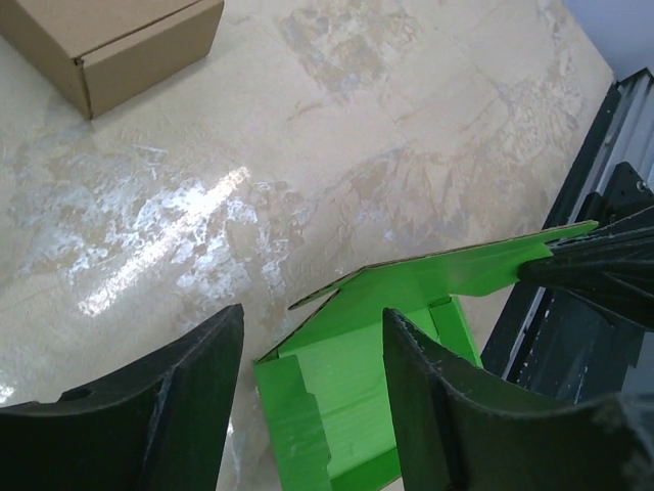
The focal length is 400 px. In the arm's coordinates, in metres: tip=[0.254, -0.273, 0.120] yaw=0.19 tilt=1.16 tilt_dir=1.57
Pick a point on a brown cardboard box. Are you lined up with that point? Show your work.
Brown cardboard box: pixel (103, 50)
Spot straight below the gripper: (246, 333)
Gap right in the image ≈ -0.090 m
Gap up in the image ≈ 0.126 m
Image right, in the arm's axes = (cos(yaw), sin(yaw)) = (cos(0.19), sin(0.19)) = (0.982, 0.189)
Image up, in the arm's axes = (-sin(yaw), cos(yaw)) = (-0.189, 0.982)
Move = gap right × image right + gap up × image up = -0.090 × (0.982, 0.189) + 0.126 × (-0.189, 0.982) = (-0.112, 0.107) m
New position = tip + move = (0.254, -0.273) + (-0.112, 0.107) = (0.142, -0.166) m
Distance to move = √((-0.112)² + 0.107²) = 0.155 m
Lined up (within 0.02 m)? 0.155 ≥ 0.02, so no
